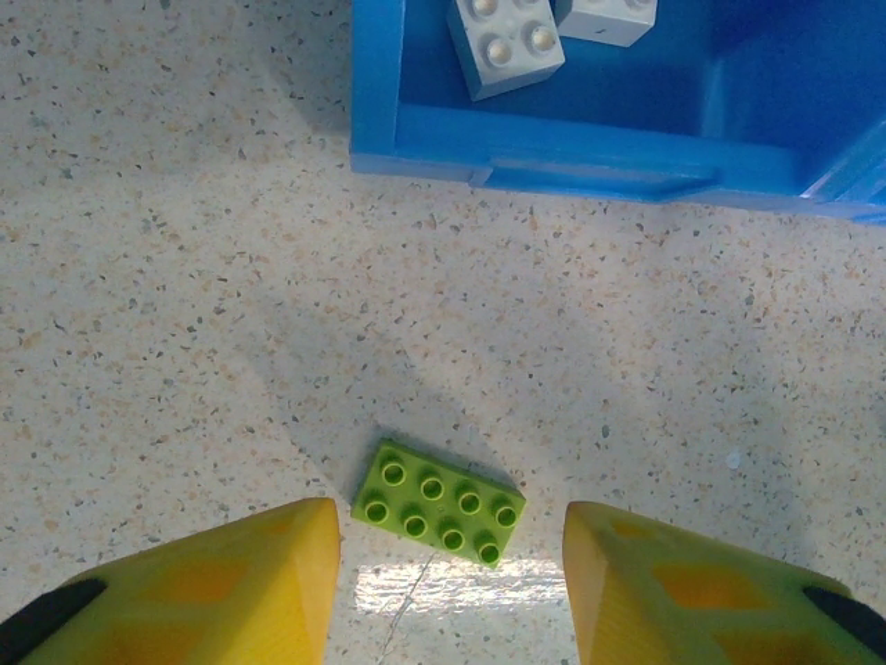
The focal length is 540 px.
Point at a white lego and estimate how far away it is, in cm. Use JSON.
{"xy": [505, 40], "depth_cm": 18.3}
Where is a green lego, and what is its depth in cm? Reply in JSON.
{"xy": [417, 498], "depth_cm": 20.8}
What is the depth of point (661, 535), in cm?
7.5
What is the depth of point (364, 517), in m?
0.204
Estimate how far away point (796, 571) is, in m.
0.066
